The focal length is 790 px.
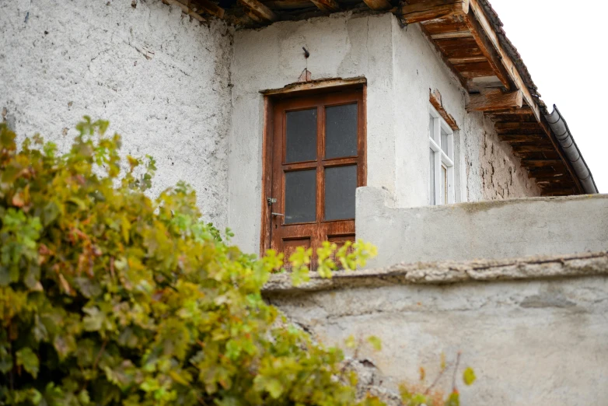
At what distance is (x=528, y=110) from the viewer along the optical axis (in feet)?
32.3

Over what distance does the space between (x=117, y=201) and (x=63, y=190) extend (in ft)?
0.95

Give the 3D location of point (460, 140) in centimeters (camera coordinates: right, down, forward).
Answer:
(183, -73, 928)

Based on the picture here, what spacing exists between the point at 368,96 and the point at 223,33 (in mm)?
1648

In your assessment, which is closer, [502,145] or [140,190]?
[140,190]

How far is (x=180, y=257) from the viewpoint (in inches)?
137

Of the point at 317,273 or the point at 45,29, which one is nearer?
the point at 317,273

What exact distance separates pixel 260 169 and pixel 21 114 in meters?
2.50

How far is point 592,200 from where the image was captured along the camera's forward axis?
552 centimetres

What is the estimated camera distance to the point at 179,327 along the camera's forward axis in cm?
327

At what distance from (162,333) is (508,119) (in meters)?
8.18

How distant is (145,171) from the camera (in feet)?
21.6

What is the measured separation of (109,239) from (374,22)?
4.53 meters

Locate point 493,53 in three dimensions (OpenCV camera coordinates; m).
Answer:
(1.97, -1.56, 8.27)

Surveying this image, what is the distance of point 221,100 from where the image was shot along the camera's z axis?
7.64 meters

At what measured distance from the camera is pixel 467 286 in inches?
169

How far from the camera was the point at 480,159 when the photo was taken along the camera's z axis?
10.2 m

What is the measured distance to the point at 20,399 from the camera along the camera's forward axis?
3158 millimetres

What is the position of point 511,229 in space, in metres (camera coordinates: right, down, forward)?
(1.49, 0.19, 5.68)

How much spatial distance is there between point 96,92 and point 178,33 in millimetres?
1275

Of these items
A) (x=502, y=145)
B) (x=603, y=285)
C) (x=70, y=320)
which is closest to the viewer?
(x=70, y=320)

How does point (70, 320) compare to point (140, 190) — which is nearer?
point (70, 320)

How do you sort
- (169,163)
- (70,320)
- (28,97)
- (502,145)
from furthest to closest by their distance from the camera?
(502,145)
(169,163)
(28,97)
(70,320)
